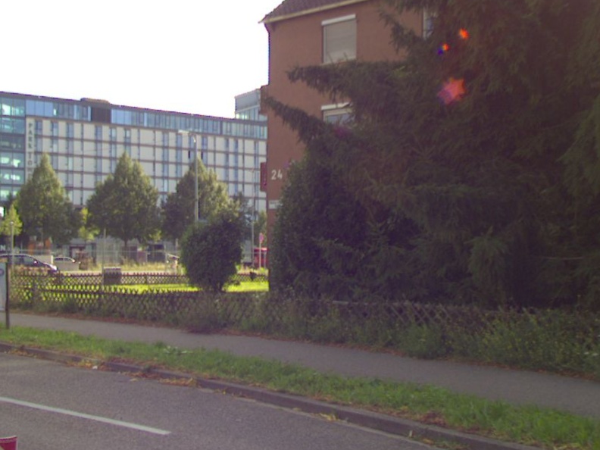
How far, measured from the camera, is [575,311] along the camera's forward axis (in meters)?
11.1

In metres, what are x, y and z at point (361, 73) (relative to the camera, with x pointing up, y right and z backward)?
(3.02, 1.20, -16.06)

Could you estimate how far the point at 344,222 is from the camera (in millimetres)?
18298

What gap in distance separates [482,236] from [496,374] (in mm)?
1763

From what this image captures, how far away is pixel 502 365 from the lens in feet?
32.2

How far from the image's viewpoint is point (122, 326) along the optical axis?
47.9ft

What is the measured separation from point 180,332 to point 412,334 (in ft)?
14.4

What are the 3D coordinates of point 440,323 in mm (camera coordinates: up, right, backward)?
(-1352, 1909, -11050)

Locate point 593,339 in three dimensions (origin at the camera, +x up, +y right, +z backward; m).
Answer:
(-1.33, 3.41, -9.70)

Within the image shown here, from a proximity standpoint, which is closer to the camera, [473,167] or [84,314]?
[473,167]

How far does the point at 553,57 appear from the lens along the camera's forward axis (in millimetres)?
12934

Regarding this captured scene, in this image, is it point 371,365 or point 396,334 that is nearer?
point 371,365

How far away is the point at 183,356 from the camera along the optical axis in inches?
392

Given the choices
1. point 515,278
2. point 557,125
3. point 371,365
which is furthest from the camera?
point 557,125

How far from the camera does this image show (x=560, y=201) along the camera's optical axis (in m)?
12.9

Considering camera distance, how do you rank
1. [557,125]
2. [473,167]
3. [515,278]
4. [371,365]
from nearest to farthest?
[371,365] → [515,278] → [473,167] → [557,125]

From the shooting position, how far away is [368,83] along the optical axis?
47.3 feet

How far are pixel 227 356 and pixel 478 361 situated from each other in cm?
319

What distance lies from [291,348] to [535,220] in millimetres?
4454

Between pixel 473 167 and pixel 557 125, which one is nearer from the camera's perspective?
pixel 473 167

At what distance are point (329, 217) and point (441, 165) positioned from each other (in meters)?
5.81

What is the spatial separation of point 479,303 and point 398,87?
4731 millimetres

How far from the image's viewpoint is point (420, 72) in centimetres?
1387
